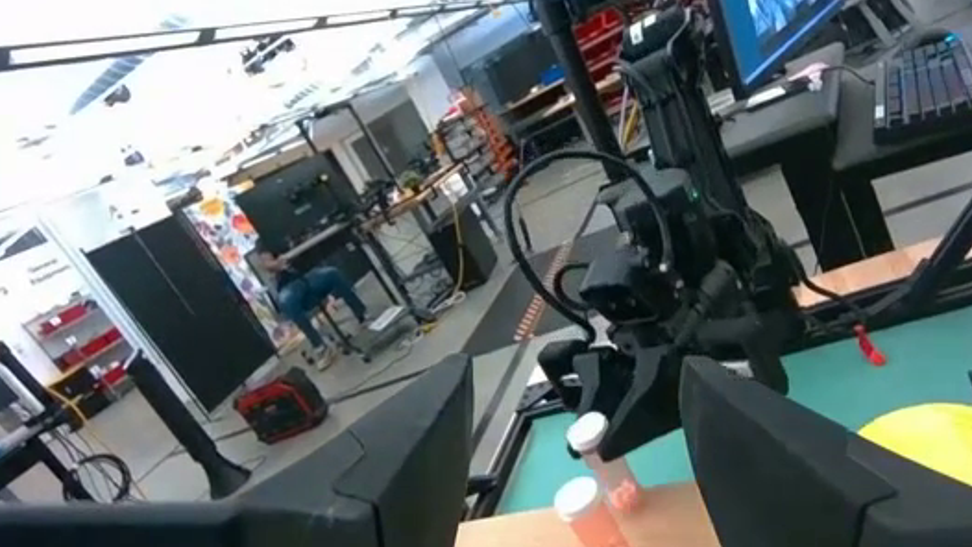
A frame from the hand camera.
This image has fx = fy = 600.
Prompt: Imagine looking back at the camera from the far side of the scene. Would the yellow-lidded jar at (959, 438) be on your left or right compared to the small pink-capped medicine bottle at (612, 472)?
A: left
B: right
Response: A

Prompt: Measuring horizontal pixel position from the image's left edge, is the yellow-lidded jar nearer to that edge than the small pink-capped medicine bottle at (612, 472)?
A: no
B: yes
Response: A

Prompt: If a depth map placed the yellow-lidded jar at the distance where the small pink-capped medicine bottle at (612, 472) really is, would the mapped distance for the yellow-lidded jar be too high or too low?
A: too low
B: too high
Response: B

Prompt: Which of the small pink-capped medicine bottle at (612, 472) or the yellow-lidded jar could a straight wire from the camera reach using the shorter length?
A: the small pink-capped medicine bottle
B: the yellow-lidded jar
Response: B

